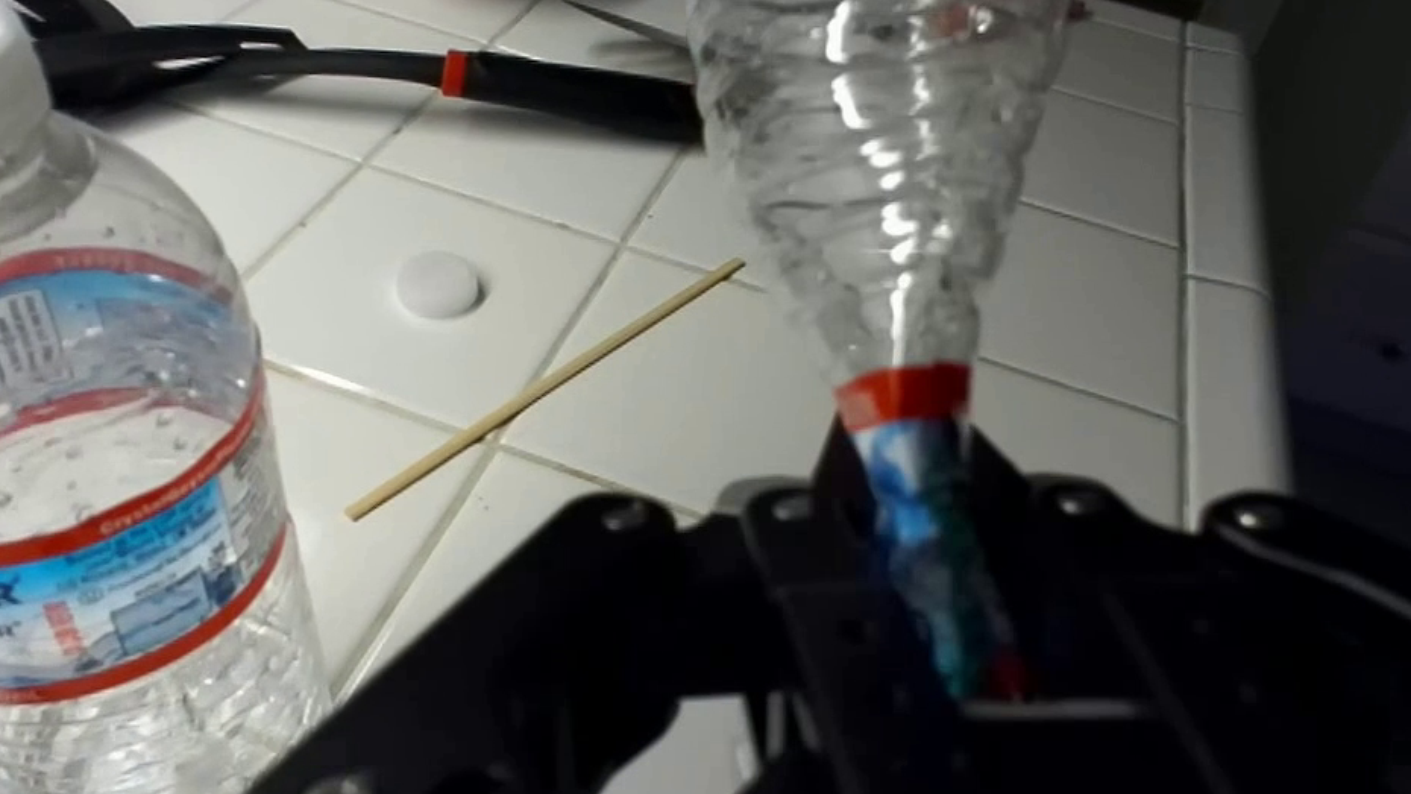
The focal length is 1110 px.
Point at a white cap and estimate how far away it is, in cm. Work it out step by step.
Position in the image: (439, 286)
Edge pixels: (395, 285), (484, 285)
Size in pixels = 484 - 395 = 89 px
True size ≈ 3.3 cm
Depth = focal length * true size / size in pixels = 1110 * 3.3 / 89 = 41.2 cm
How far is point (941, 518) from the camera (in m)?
0.13
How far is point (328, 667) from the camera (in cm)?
29.7
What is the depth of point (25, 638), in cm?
16.5
